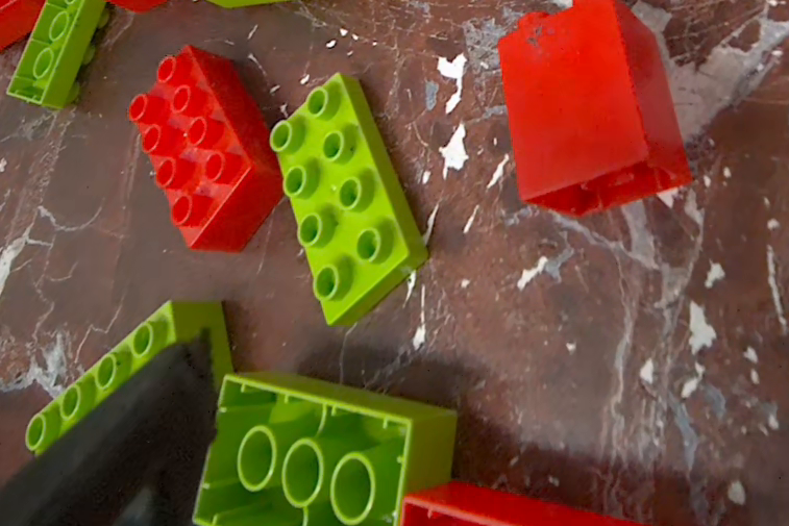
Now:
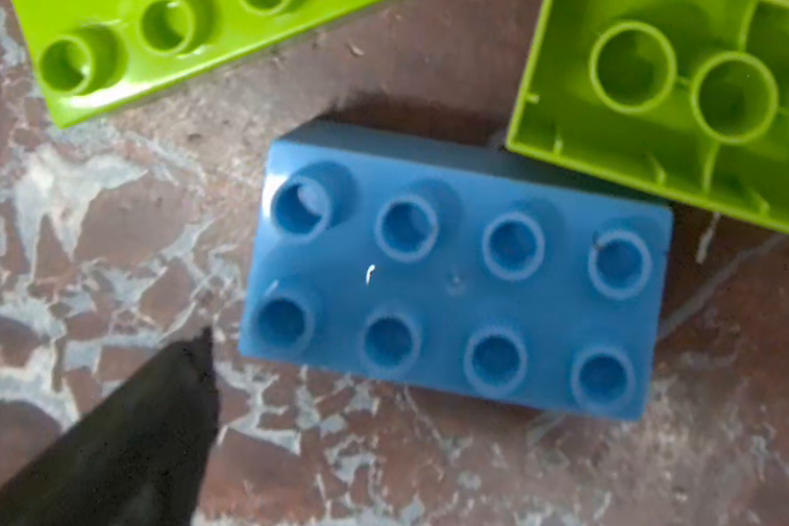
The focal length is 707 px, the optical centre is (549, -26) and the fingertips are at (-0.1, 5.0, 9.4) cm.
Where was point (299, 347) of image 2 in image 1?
out of view
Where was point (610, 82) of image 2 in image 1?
[246, 470]
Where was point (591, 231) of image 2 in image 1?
out of view
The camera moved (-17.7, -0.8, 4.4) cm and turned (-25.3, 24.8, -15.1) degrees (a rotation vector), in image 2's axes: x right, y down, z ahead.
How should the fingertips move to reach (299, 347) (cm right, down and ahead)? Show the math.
Match in image 1: out of view, so can't triangulate
Depth ≈ 10.3 cm
Right of the camera ≈ -3.6 cm
Down from the camera ≈ 5.1 cm
Offset = (right, down, depth) − fingertips = (-3.6, 5.1, 10.3) − (-0.1, 5.0, 9.4) = (-3.5, 0.1, 0.9) cm
Would the fingertips close on that exact spot? maybe
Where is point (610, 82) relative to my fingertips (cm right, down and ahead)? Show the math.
Match in image 1: (246, 470)
Lens distortion: small
With the camera's turn undone = (246, 470) rotated by (25.3, -24.8, 15.1) degrees = (-230, 42)
Disparity in x = -230 − 610 = -840 px
Pixels from centre = -230 − 549 = -779 px
Depth = (focal length × move right − pixels from centre × move ahead) / disparity = (707 × (-17.7) − (-779) × 4.4) / (-840) = (-12513.9 − (-3427.6)) / (-840) = -9086.3 / (-840) = 10.8 cm
Right of the camera ≈ 0.9 cm
Down from the camera ≈ 1.5 cm
Offset = (right, down, depth) − fingertips = (0.9, 1.5, 10.8) − (-0.1, 5.0, 9.4) = (1.0, -3.5, 1.4) cm
Would the fingertips close on that exact spot? no
